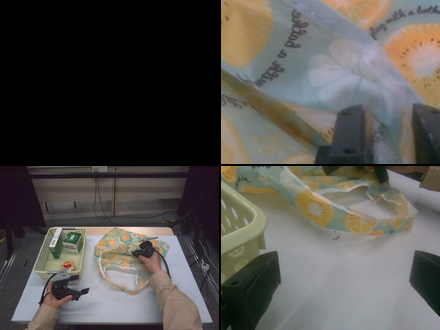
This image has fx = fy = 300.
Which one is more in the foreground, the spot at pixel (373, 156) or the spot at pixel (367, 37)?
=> the spot at pixel (373, 156)
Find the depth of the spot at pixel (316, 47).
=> 12.9 cm
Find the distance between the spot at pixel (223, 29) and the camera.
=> 13.7 cm
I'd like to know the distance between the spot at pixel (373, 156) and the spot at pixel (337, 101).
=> 2.8 cm
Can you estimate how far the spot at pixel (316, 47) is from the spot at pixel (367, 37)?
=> 2.3 cm
